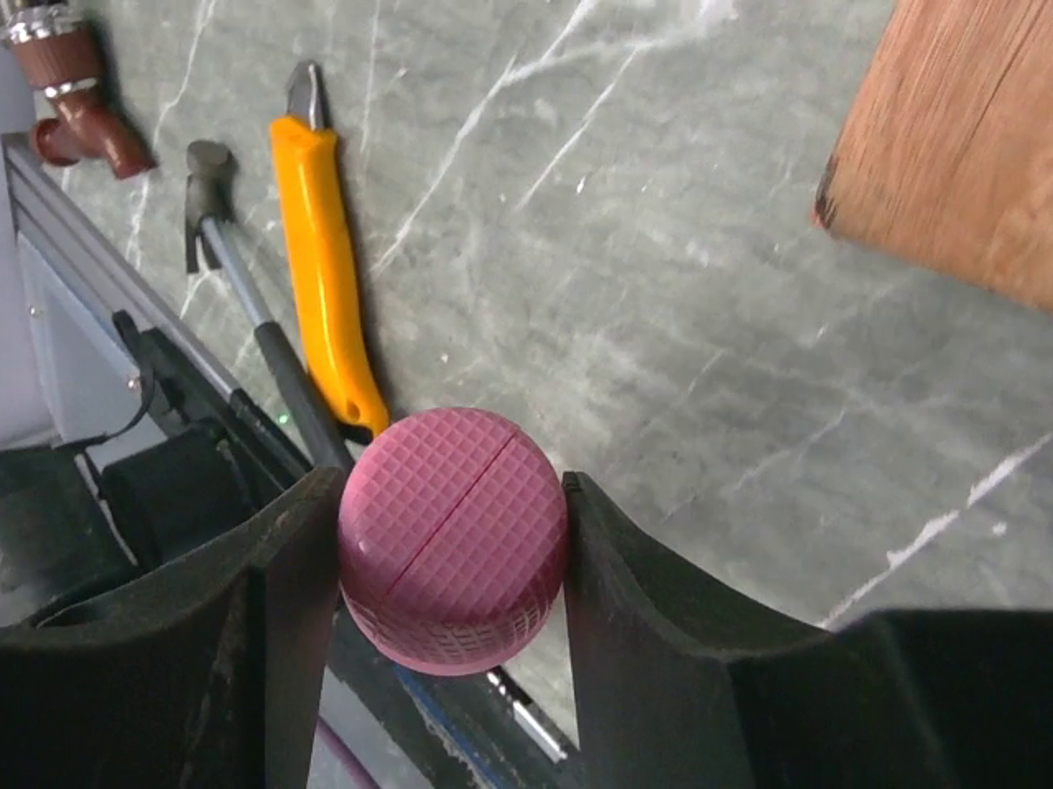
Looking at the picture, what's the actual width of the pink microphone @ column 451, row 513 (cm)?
Around 3.7 centimeters, I'd say.
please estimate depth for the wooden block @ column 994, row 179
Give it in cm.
Looks like 12.9 centimeters.
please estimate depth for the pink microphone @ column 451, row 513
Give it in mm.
I'd estimate 116 millimeters.
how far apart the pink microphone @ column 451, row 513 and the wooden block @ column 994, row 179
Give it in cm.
I get 11.5 centimeters.
